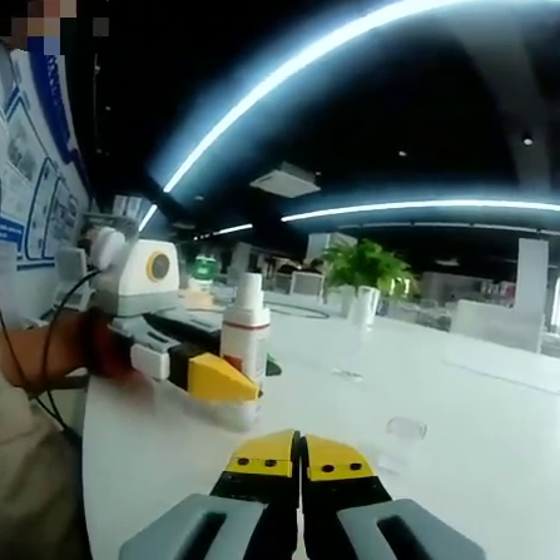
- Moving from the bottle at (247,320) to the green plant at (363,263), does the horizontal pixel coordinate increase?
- yes
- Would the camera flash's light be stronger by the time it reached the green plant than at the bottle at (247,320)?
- no
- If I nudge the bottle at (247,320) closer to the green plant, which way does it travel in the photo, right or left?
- right
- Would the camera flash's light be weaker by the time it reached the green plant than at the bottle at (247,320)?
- yes
